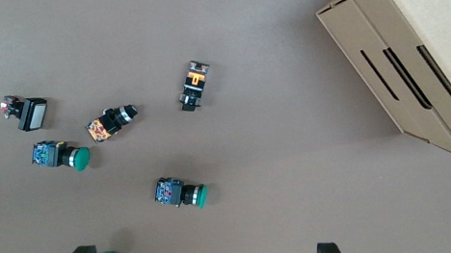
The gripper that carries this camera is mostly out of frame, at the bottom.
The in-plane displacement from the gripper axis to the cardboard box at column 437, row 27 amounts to 19.8 cm to the right and 11.9 cm up.
